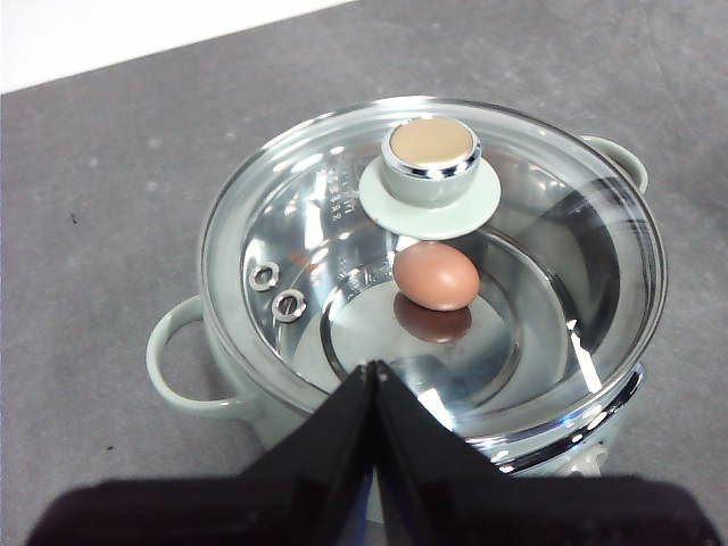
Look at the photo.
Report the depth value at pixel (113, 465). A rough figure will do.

35 cm

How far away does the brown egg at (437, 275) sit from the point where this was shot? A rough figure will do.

30 cm

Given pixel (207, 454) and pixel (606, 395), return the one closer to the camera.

pixel (606, 395)

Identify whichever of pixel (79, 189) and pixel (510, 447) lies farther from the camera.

pixel (79, 189)

